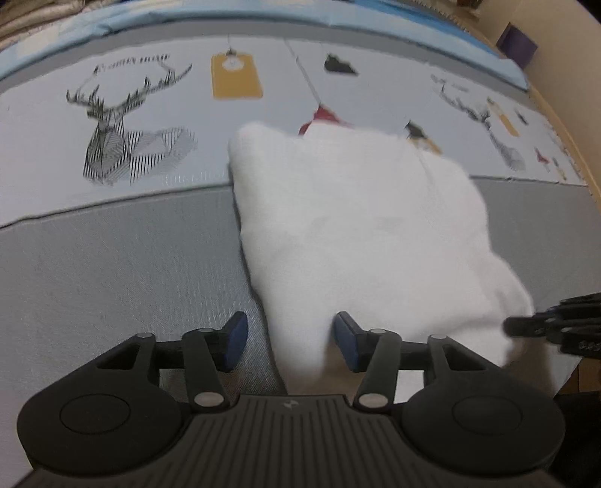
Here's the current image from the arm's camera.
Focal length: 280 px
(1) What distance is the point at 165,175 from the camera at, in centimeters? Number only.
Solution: 22.7
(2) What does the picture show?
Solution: A black gripper is positioned over a crumpled white cloth lying on a grey and white fabric with printed deer and tags.
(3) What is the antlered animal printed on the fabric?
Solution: A deer
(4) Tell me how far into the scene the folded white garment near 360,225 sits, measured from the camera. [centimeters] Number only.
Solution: 18.8
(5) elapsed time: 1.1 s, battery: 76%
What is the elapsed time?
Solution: 1.1 s
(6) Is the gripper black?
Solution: Yes, the gripper is black.
